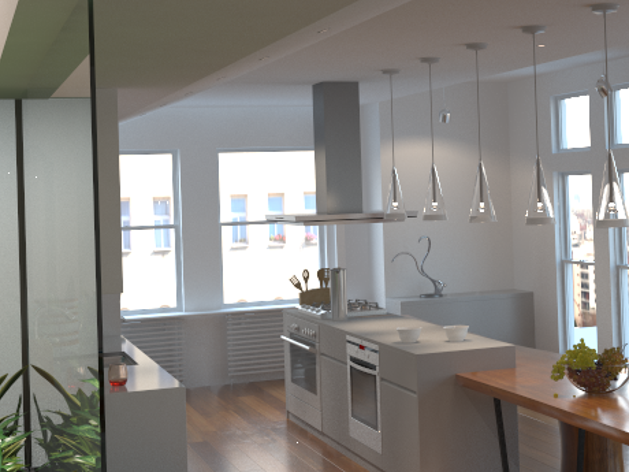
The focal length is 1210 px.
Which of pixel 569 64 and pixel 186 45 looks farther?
pixel 569 64

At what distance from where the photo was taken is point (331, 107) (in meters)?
8.79

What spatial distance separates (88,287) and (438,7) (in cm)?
253

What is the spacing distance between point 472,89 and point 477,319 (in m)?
2.17

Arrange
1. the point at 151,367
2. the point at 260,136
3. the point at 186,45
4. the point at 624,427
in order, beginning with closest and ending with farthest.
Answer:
the point at 186,45
the point at 624,427
the point at 151,367
the point at 260,136

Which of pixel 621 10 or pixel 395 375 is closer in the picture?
pixel 621 10

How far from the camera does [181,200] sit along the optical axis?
11.2 metres

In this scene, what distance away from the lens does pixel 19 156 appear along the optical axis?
6.49 m

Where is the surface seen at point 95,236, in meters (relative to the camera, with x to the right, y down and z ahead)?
(-0.53, 0.00, 3.06)

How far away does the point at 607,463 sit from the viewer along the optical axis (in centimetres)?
671

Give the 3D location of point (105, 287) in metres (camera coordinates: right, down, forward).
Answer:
(-0.98, 0.24, 5.98)

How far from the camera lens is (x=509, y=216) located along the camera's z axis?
11.5 meters

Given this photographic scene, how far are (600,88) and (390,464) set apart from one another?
9.07ft

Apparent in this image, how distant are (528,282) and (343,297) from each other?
128 inches

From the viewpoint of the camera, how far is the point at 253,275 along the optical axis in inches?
453

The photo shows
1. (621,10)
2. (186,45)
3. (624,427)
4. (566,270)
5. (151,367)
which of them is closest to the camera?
(186,45)

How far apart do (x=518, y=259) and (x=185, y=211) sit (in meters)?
3.13

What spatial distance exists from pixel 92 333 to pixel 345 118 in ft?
19.0

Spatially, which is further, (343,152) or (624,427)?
(343,152)

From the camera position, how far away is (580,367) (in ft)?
18.9

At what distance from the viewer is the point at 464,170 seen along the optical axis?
37.2 ft

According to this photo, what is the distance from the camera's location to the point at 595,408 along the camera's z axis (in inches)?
216

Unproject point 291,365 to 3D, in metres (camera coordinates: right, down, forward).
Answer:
(-0.16, 0.97, 9.25)
